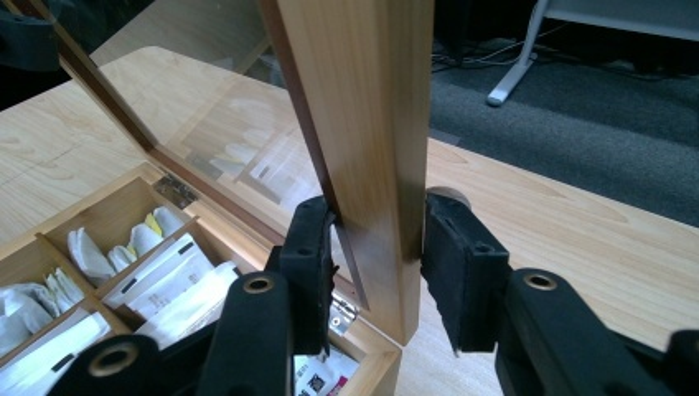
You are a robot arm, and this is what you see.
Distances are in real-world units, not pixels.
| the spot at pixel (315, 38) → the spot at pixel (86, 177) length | 409 mm |
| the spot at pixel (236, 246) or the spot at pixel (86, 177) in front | the spot at pixel (236, 246) |
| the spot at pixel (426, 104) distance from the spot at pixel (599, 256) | 290 mm |
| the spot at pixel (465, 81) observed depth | 1698 mm |
